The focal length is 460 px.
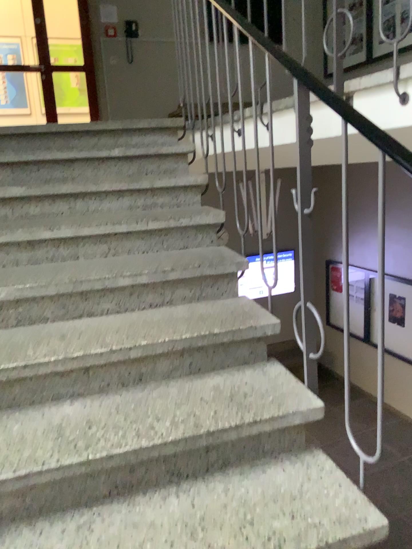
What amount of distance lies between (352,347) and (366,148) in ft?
1.67

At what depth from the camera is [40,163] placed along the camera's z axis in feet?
8.01

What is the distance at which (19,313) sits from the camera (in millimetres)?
1650

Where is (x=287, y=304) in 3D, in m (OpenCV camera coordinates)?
(0.29, 0.12, 1.58)

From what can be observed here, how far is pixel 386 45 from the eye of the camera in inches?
65.6

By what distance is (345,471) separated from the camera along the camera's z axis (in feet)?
4.11

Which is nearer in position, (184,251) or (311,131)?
(311,131)

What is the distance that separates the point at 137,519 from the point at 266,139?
6.49 feet

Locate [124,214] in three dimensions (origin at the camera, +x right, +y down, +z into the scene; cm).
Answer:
(-37, -25, 208)

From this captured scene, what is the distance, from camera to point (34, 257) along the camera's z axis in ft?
6.27

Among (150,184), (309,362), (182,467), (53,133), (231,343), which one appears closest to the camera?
(182,467)

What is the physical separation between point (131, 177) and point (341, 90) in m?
1.10

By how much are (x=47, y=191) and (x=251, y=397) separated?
1.40 metres

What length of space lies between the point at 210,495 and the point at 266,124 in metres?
1.72

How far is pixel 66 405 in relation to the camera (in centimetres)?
139

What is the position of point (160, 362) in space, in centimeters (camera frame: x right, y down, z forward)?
(-15, 31, 152)

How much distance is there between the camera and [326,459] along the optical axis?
1307mm

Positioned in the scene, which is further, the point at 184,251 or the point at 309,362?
the point at 184,251

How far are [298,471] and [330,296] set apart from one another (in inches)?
19.7

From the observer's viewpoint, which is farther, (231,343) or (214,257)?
(214,257)

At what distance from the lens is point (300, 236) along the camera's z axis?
1.37 m

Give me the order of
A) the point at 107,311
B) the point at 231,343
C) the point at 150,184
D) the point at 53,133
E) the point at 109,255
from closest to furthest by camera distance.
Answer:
the point at 231,343
the point at 107,311
the point at 109,255
the point at 150,184
the point at 53,133

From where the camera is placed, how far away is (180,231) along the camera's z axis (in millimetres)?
2107
